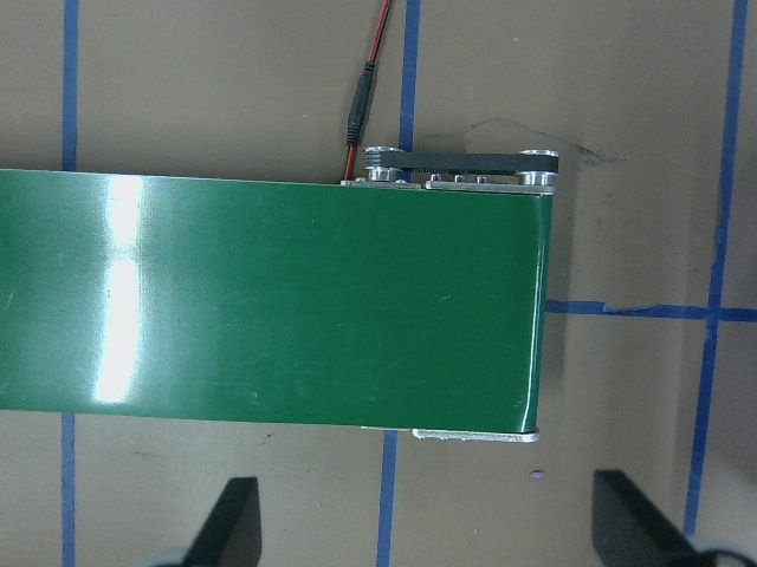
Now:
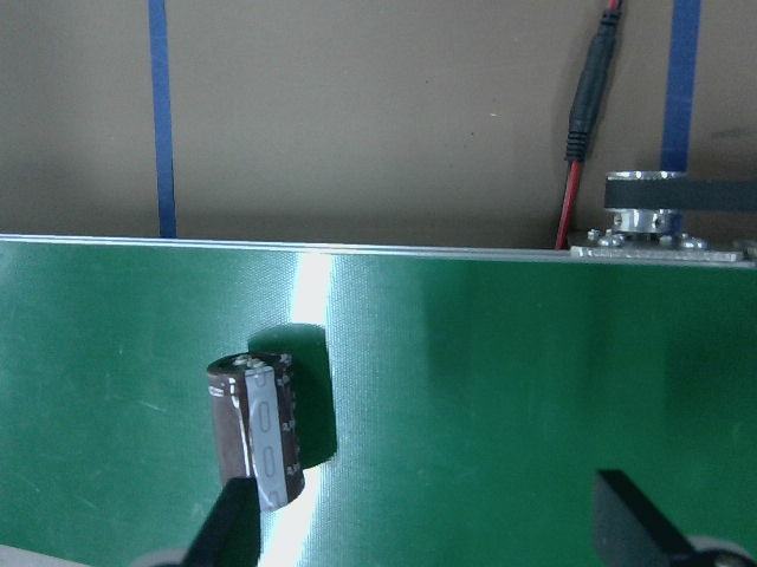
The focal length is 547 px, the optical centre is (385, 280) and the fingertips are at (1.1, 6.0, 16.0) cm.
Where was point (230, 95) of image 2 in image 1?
[124, 87]
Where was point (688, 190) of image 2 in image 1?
[405, 157]
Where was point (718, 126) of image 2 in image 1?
[427, 132]
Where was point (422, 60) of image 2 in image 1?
[261, 79]
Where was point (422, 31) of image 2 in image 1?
[262, 61]
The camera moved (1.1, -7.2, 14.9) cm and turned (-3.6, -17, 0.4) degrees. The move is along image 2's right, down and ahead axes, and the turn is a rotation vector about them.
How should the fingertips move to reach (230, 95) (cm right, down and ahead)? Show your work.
Same point in image 1: (124, 87)
Lens distortion: small
With the camera's turn undone = (124, 87) rotated by (3.6, 17, -0.4) degrees = (298, 68)
Disparity in x = 298 - 230 = 68 px
Pixels from centre = 298 - 385 = -87 px
Depth = (focal length * move right - pixels from centre * move ahead) / disparity = (547 * 1.1 - (-87) * 14.9) / 68 = (601.7 - (-1296.3)) / 68 = 1898 / 68 = 27.9 cm
Right of the camera = (x - centre x) * depth / focal length = (230 - 385) * 27.9 / 547 = -7.9 cm
Down from the camera = (y - centre y) * depth / focal length = (95 - 280) * 27.9 / 547 = -9.4 cm
From the fingertips = (right, down, depth) - fingertips = (-7.9, -9.4, 27.9) - (1.1, 6.0, 16.0) = (-9.0, -15.4, 11.9) cm
Would the fingertips close on that exact spot? no
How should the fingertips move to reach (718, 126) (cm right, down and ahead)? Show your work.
Same point in image 1: (427, 132)
Lens distortion: small
With the camera's turn undone = (427, 132) rotated by (3.6, 17, -0.4) degrees = (601, 81)
Disparity in x = 601 - 718 = -117 px
Pixels from centre = 601 - 385 = 216 px
Depth = (focal length * move right - pixels from centre * move ahead) / disparity = (547 * 1.1 - 216 * 14.9) / (-117) = (601.7 - 3218.4) / (-117) = -2616.7 / (-117) = 22.4 cm
Right of the camera = (x - centre x) * depth / focal length = (718 - 385) * 22.4 / 547 = 13.6 cm
Down from the camera = (y - centre y) * depth / focal length = (126 - 280) * 22.4 / 547 = -6.3 cm
From the fingertips = (right, down, depth) - fingertips = (13.6, -6.3, 22.4) - (1.1, 6.0, 16.0) = (12.5, -12.3, 6.4) cm
Would the fingertips close on that exact spot? no
